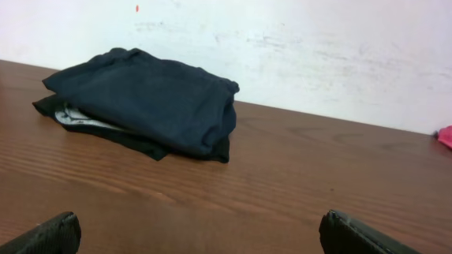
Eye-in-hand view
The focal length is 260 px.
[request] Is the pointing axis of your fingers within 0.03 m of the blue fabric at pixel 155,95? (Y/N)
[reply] N
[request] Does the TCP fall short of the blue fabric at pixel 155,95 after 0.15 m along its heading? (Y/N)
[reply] Y
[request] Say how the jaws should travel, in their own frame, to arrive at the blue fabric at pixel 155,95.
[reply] left 0.066 m, down 0.039 m and forward 0.281 m
